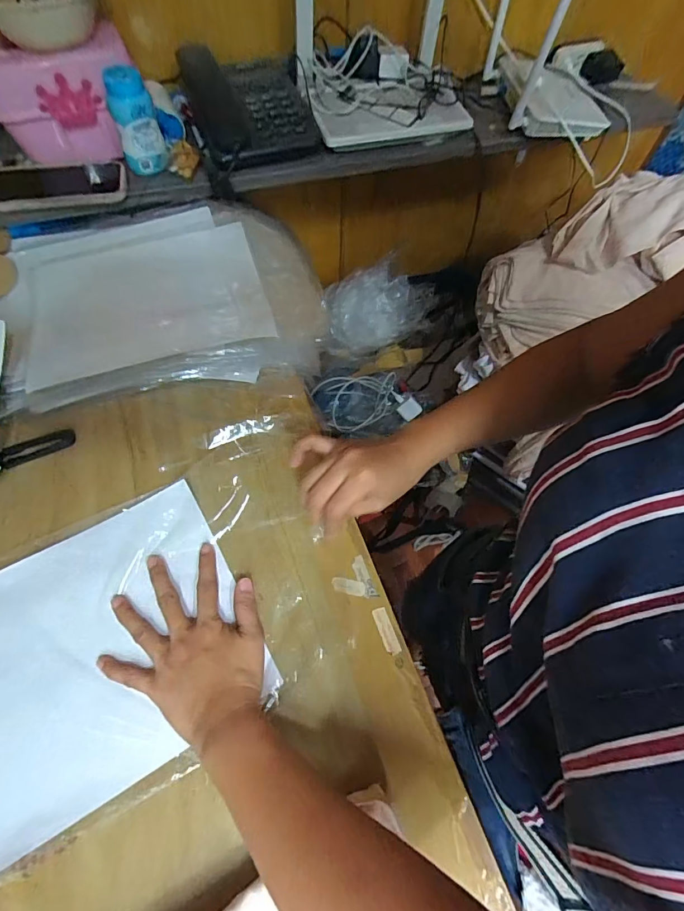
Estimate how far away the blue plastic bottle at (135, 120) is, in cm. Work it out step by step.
Opposite edges: (117, 65), (153, 175)
Actual size parallel to the image plane: about 14.3 cm
Size in pixels = sqrt((153 - 117)^2 + (175 - 65)^2) = 116 px
Focal length: about 410 px
Depth = focal length * actual size / size in pixels = 410 * 14.3 / 116 = 50.5 cm
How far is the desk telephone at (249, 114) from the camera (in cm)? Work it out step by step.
Opposite edges: (178, 49), (322, 147)
Actual size parallel to the image plane: about 23.7 cm
Size in pixels = sqrt((322 - 178)^2 + (147 - 49)^2) = 174 px
Depth = focal length * actual size / size in pixels = 410 * 23.7 / 174 = 55.8 cm
